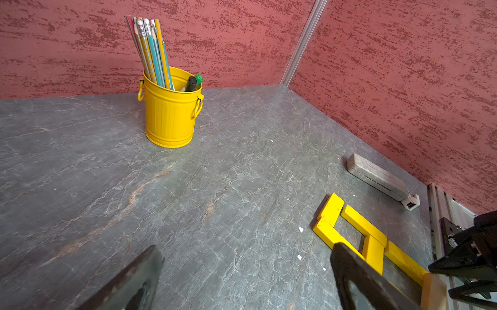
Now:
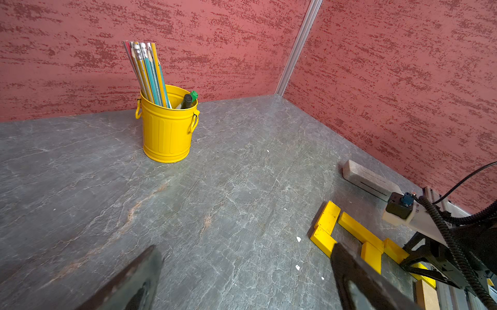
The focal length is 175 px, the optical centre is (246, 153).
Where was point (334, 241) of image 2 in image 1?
[337, 233]
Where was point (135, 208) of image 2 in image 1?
[137, 191]
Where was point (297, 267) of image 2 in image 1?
[299, 257]
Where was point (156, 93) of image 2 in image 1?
[159, 75]
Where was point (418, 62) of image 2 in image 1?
[432, 54]
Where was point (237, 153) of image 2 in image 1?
[241, 141]
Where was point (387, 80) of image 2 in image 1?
[398, 73]
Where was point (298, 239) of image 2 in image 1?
[301, 229]
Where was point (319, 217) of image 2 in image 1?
[322, 209]
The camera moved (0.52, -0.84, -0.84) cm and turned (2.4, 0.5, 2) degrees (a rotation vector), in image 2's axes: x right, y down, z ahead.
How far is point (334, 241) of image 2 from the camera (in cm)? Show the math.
Match in image 1: (337, 233)
Lens distortion: small, but non-square pixels can throw off triangulation
Depth by eye: about 32.9 cm
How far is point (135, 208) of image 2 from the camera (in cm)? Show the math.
Match in image 1: (137, 191)
Lens distortion: small
With the camera's turn undone = (137, 191) rotated by (-2.4, -0.5, -2) degrees = (135, 203)
Shift in y = 203 - 208 = -5 px, too small to triangulate
Depth by eye: about 27.1 cm
